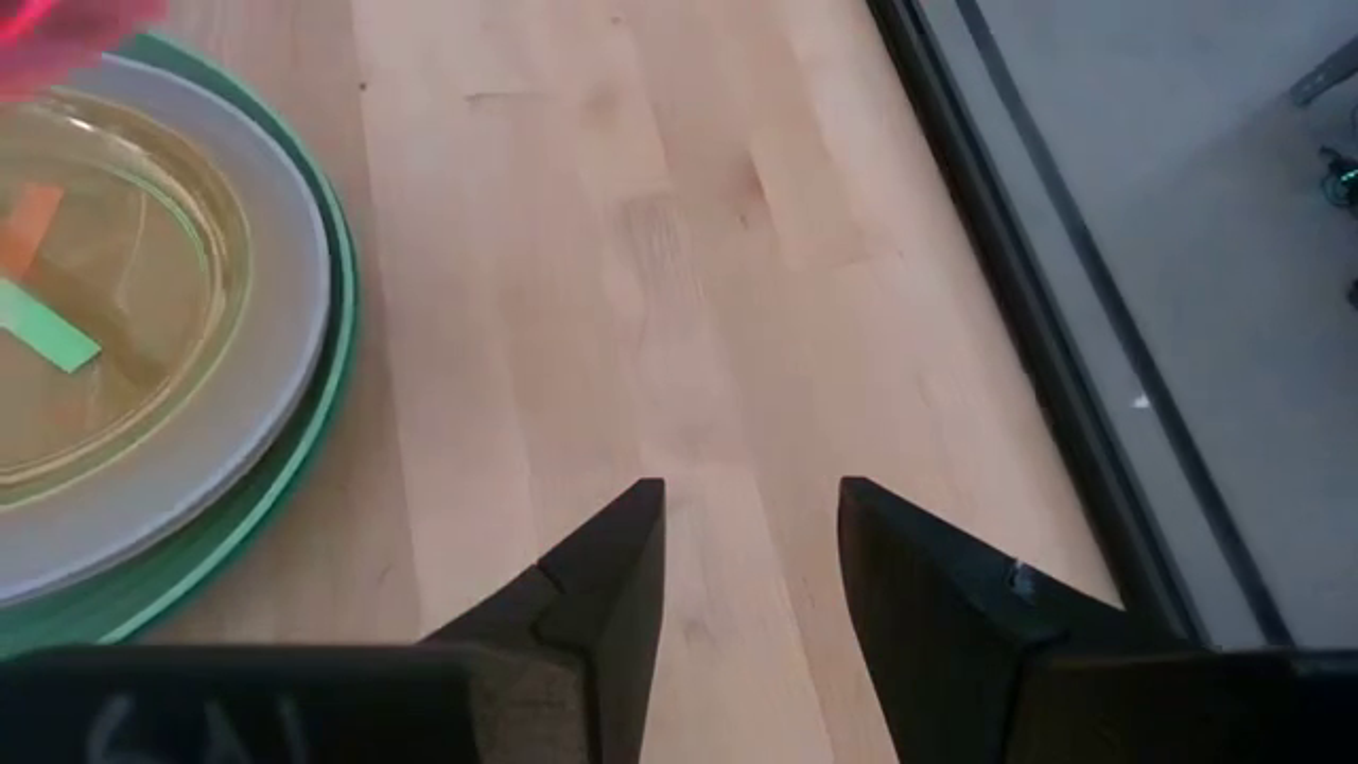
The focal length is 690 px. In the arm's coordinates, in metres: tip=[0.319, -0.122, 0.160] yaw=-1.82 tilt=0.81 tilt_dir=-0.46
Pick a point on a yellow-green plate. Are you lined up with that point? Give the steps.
Yellow-green plate: at (107, 319)
Where the gripper would land if lowered straight down: (612, 612)
Error right in the picture: about -0.178 m
Error up in the picture: about 0.085 m
Picture right, in the arm's axes = (cos(yaw), sin(yaw)) = (cos(-1.82), sin(-1.82)) = (-0.247, -0.969)
Picture up, in the arm's axes = (-sin(yaw), cos(yaw)) = (0.969, -0.247)
Move = error right * picture right + error up * picture up = -0.178 * (-0.247, -0.969) + 0.085 * (0.969, -0.247) = (0.126, 0.151) m
Target = tip + move = (0.319, -0.122) + (0.126, 0.151) = (0.445, 0.029) m
Length of the move = sqrt(0.126^2 + 0.151^2) = 0.197 m
Lined up (within 0.02 m)? 0.197 >= 0.02, so no
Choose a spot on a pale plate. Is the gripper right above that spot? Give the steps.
Pale plate: at (253, 404)
Where the gripper would land if lowered straight down: (612, 612)
Error right in the picture: about -0.122 m
Error up in the picture: about 0.055 m
Picture right, in the arm's axes = (cos(yaw), sin(yaw)) = (cos(-1.82), sin(-1.82)) = (-0.247, -0.969)
Picture up, in the arm's axes = (-sin(yaw), cos(yaw)) = (0.969, -0.247)
Move = error right * picture right + error up * picture up = -0.122 * (-0.247, -0.969) + 0.055 * (0.969, -0.247) = (0.083, 0.105) m
Target = tip + move = (0.319, -0.122) + (0.083, 0.105) = (0.402, -0.017) m
Length of the move = sqrt(0.083^2 + 0.105^2) = 0.134 m
Lined up (within 0.02 m)? 0.134 >= 0.02, so no
